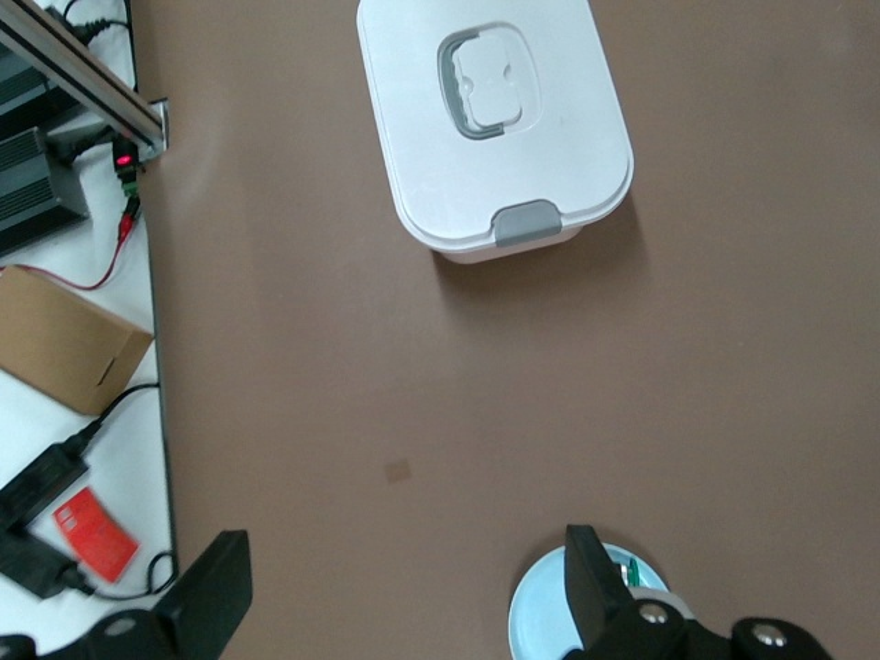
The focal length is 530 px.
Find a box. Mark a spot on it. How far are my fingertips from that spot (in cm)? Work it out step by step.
Where the fingertips would meet: at (410, 537), depth ≈ 16.4 cm
Box: at (72, 349), depth ≈ 65.5 cm
Forward = object depth − fingertip depth = 65.5 − 16.4 = 49.1 cm
Right of the fingertips ≈ -45.1 cm
Down from the fingertips ≈ -4.5 cm
Distance = √(forward² + right² + down²) = √(49.1² + (-45.1)² + (-4.5)²) = 66.8 cm
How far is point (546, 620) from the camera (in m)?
0.592
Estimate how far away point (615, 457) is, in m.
0.616
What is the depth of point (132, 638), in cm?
9.9
